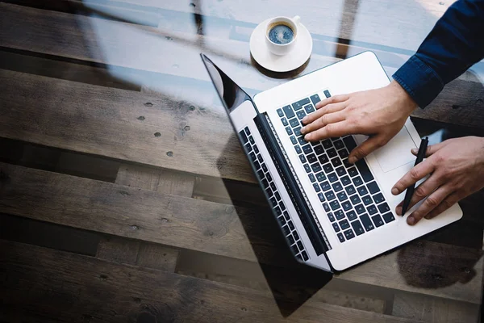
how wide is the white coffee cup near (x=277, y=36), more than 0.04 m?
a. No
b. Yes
b
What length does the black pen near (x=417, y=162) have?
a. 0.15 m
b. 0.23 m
a
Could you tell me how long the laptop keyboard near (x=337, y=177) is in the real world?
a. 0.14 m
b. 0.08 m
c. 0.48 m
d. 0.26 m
d
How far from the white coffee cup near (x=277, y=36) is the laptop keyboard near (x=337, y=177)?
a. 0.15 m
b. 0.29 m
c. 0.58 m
b
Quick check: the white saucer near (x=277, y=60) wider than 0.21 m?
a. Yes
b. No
b
